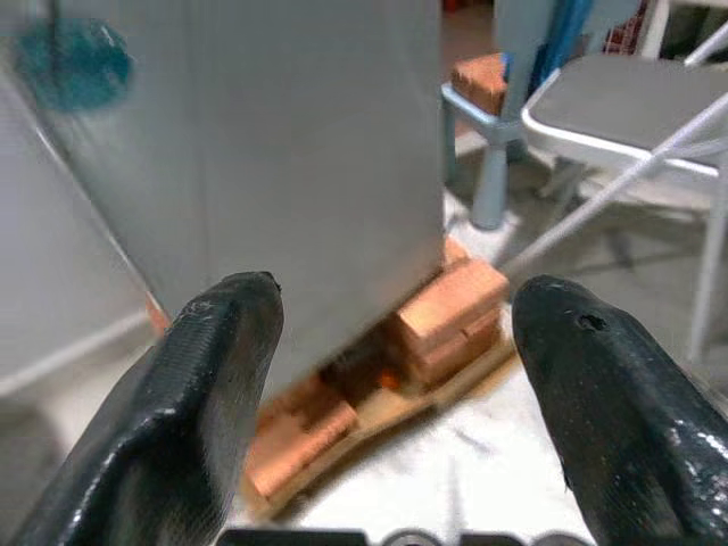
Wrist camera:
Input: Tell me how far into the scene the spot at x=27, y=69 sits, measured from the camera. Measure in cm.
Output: 33.6
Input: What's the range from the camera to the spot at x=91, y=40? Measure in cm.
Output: 34.3
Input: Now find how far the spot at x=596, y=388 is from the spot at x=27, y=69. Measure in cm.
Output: 42.3
